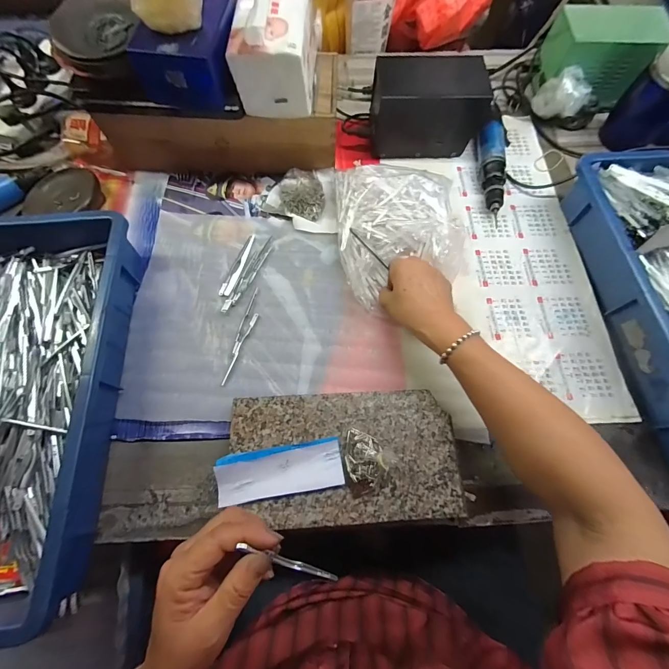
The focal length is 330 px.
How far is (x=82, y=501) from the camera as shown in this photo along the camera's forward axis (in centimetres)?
31.9

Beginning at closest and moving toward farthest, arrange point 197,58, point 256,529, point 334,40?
point 256,529 < point 197,58 < point 334,40

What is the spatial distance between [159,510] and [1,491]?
0.167 metres

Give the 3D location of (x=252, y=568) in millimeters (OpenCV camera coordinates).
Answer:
(-57, 162, 228)

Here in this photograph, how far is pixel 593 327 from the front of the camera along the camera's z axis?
0.446 meters

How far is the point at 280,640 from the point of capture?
1.106 ft

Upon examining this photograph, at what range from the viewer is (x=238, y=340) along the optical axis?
1.406 ft

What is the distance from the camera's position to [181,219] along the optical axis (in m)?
0.508

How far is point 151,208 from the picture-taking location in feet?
1.686

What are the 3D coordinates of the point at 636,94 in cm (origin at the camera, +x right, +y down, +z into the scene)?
(46.8, -37.2, 51.1)

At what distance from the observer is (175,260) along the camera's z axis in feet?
1.571

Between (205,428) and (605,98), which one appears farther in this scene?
(605,98)

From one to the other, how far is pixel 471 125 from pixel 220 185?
413mm

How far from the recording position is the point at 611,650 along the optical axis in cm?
18.9

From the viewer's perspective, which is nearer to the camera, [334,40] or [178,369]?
[178,369]

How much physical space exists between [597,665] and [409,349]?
0.956 feet

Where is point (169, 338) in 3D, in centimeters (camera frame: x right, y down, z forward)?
(-21.4, 0.6, 42.6)

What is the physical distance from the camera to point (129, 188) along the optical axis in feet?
1.753

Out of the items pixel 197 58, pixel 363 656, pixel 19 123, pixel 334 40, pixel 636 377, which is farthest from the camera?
pixel 334 40

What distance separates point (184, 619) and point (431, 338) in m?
0.300

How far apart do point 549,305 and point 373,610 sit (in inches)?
17.24

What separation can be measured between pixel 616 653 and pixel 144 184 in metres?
0.722

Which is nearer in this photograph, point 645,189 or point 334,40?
point 645,189
